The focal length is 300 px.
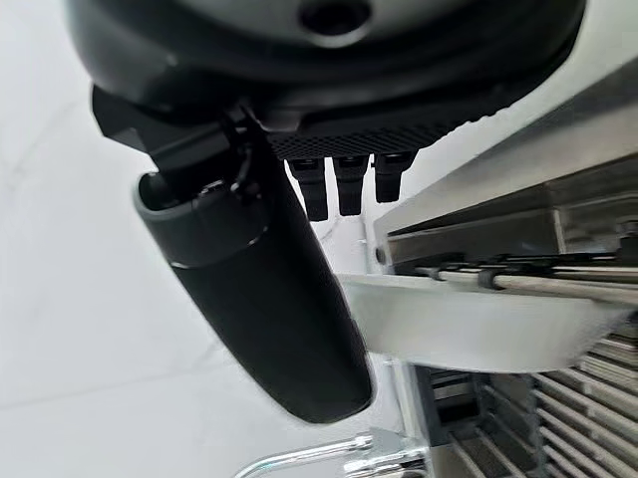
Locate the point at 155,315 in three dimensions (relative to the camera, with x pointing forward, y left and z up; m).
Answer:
(0.498, 0.269, -0.110)

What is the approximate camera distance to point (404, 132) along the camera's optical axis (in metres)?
0.07

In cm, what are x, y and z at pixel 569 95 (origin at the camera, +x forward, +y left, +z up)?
(10.3, -8.7, 5.3)

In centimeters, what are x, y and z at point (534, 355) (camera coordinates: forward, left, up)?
(9.2, -6.6, -3.2)

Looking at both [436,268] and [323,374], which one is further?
[436,268]

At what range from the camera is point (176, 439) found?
49.7cm

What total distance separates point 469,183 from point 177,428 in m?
0.57

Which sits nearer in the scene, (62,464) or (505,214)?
(505,214)

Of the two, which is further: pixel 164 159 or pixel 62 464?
pixel 62 464

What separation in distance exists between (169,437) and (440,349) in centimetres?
56.4

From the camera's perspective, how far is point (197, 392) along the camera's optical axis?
50.1cm

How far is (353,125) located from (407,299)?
2.50 inches

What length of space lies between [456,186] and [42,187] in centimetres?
61.6

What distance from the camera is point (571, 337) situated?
0.09 metres

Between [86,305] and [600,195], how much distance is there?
622mm

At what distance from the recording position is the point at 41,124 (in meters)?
0.49

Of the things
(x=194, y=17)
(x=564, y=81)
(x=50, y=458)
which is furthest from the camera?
(x=50, y=458)

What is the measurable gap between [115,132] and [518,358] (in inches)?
4.65

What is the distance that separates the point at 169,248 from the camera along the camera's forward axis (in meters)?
0.06

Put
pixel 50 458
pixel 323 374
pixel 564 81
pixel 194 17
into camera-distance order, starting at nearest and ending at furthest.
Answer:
pixel 194 17 → pixel 323 374 → pixel 564 81 → pixel 50 458

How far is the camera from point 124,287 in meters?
0.49

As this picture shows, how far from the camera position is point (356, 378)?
0.09 metres

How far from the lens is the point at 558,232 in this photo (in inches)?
6.83
